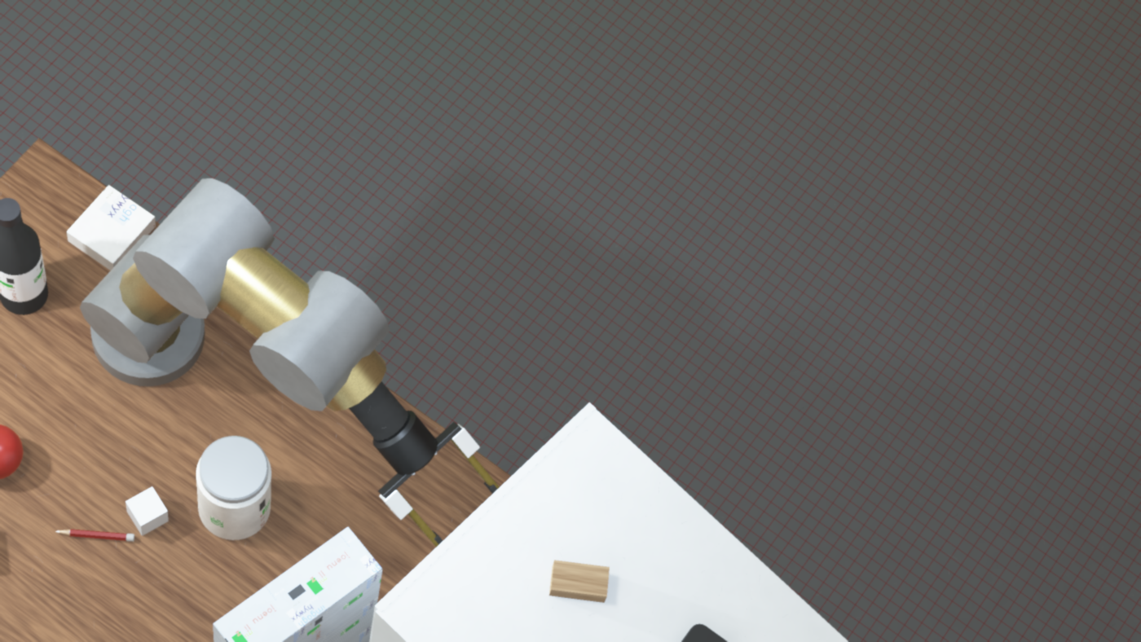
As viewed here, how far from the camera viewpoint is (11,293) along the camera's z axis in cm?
296.5

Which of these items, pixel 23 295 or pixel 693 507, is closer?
pixel 693 507

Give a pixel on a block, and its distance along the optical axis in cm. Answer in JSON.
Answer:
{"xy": [147, 511], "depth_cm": 289.8}

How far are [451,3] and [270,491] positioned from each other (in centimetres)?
166.2

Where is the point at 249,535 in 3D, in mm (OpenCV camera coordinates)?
(-386, 258, 2929)

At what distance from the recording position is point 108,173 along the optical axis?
4127 millimetres

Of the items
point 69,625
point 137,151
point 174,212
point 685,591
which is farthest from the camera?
point 137,151

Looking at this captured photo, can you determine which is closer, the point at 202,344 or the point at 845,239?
the point at 202,344

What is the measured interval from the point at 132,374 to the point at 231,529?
23.8cm

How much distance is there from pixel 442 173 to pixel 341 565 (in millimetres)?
1675

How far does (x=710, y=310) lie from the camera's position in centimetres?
415.6

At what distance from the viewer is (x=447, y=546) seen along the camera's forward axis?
7.967 ft

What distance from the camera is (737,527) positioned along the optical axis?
399.8 cm

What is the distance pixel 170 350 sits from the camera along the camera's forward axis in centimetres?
298.7

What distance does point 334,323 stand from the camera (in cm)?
263.9

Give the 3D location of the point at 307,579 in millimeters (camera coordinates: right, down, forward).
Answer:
(-280, 276, 2597)

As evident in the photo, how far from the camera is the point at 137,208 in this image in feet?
10.066

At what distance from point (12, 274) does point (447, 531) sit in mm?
607
